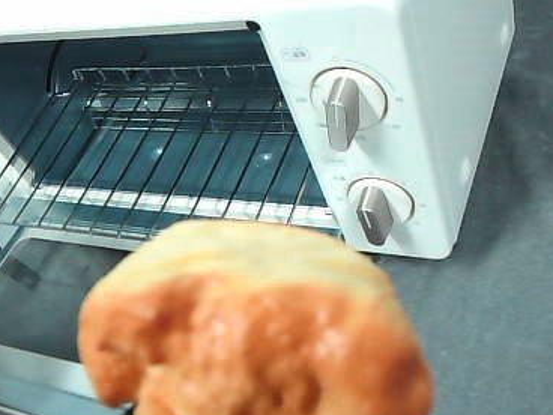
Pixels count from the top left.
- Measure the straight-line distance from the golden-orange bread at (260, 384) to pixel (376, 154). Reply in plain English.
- Estimated: 271 mm.
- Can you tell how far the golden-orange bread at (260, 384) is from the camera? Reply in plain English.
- 78 mm from the camera.
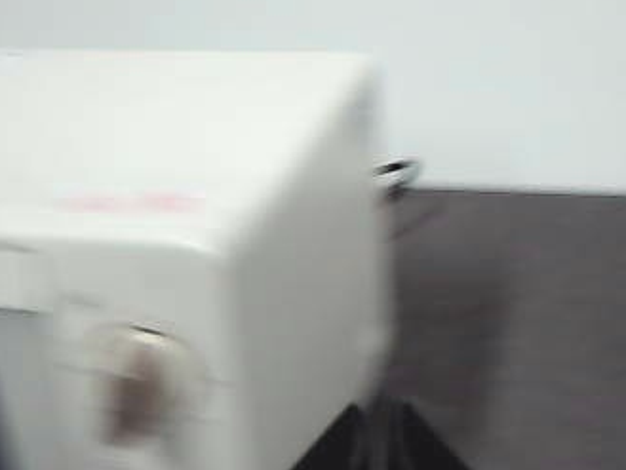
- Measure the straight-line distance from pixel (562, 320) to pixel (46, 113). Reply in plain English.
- Estimated: 347 mm.
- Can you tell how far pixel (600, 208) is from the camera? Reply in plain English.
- 693 mm from the camera.
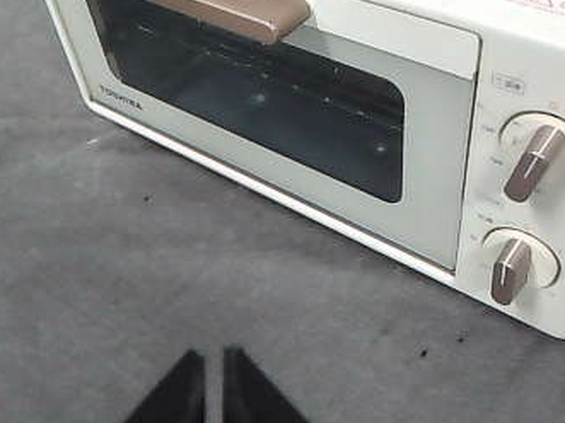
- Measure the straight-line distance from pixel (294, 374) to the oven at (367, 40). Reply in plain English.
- Estimated: 195 mm.
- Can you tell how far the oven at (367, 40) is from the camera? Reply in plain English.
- 344 mm from the camera.
